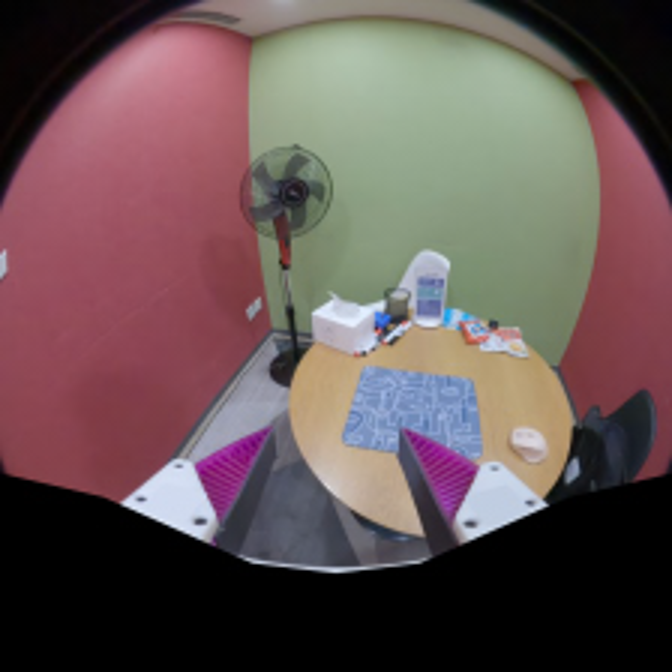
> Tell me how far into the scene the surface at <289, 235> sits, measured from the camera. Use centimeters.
About 122.6 centimeters
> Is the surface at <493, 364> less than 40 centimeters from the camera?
No
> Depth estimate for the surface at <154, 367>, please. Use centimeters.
About 99.5 centimeters
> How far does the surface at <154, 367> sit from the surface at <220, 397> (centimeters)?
About 59.2 centimeters
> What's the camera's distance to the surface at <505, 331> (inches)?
About 31.1 inches
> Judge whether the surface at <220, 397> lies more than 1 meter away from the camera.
Yes
